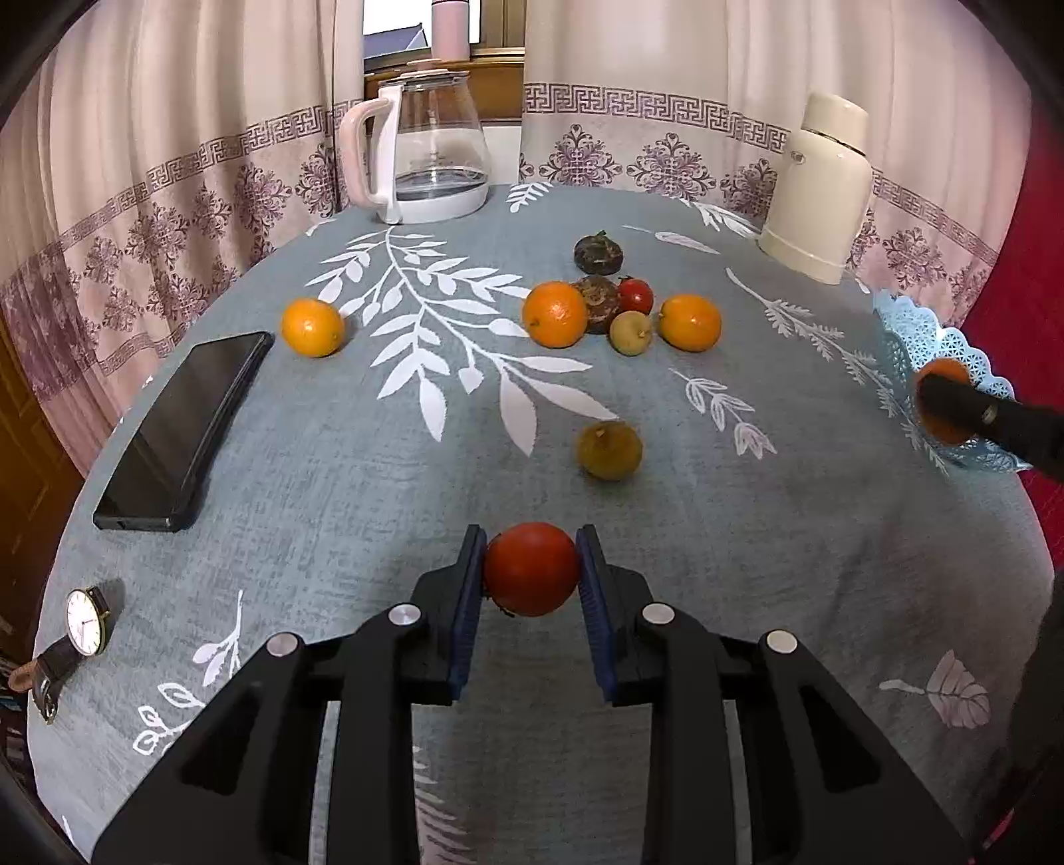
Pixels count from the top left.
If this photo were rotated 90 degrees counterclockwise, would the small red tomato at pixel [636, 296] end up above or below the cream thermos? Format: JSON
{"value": "below"}
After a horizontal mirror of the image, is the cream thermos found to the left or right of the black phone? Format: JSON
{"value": "left"}
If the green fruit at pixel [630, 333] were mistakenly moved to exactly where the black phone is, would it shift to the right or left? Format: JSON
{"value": "left"}
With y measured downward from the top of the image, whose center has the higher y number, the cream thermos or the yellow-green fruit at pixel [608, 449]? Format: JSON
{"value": "the yellow-green fruit"}
